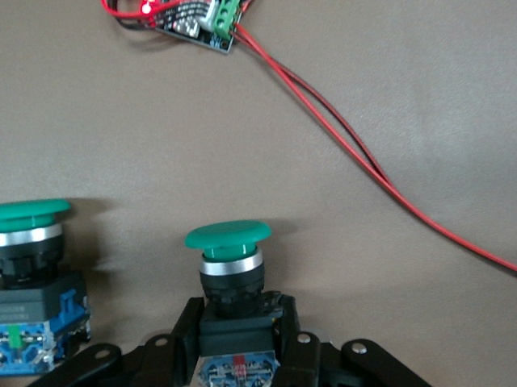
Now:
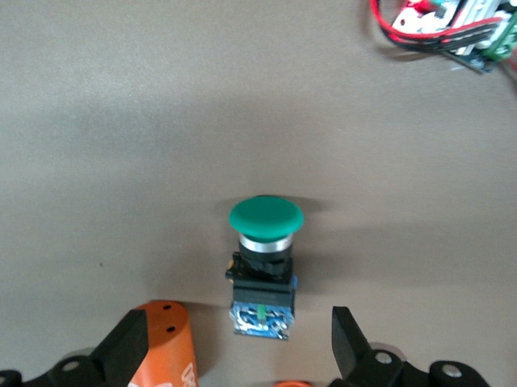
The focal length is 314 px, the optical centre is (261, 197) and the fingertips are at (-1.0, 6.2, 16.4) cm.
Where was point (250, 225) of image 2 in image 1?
out of view
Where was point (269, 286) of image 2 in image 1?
[17, 294]
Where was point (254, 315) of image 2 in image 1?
[4, 343]
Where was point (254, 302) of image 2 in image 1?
[2, 322]
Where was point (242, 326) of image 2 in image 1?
out of view
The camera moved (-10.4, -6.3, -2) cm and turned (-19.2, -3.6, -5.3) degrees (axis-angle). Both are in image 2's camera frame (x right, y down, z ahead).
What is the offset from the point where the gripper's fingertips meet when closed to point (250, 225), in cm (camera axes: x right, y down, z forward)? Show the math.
Same point in image 1: out of view, so can't triangulate
Estimated depth ~ 15.9 cm
Right of the camera = (x - centre x) * depth / focal length = (250 - 261) * 15.9 / 314 = -0.6 cm
Down from the camera = (y - centre y) * depth / focal length = (225 - 197) * 15.9 / 314 = 1.4 cm
Offset = (right, down, depth) - fingertips = (-0.6, 1.4, 15.9) - (-1.0, 6.2, 16.4) = (0.4, -4.8, -0.5) cm
Between the fingers? no
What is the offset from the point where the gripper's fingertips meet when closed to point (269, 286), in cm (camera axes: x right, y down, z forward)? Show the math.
Same point in image 1: (17, 294)
Lens distortion: small
Without the rotation = (17, 294) rotated by (19.2, 3.6, 5.3) degrees = (52, 164)
Parallax in x = 52 - 269 = -217 px
Pixels from centre = 52 - 261 = -209 px
Depth = (focal length * move right - pixels from centre * move ahead) / parallax = (314 * (-10.4) - (-209) * (-2)) / (-217) = (-3265.6 - 418) / (-217) = -3683.6 / (-217) = 17.0 cm
Right of the camera = (x - centre x) * depth / focal length = (269 - 261) * 17.0 / 314 = 0.4 cm
Down from the camera = (y - centre y) * depth / focal length = (286 - 197) * 17.0 / 314 = 4.8 cm
Offset = (right, down, depth) - fingertips = (0.4, 4.8, 17.0) - (-1.0, 6.2, 16.4) = (1.4, -1.4, 0.6) cm
Between the fingers? maybe
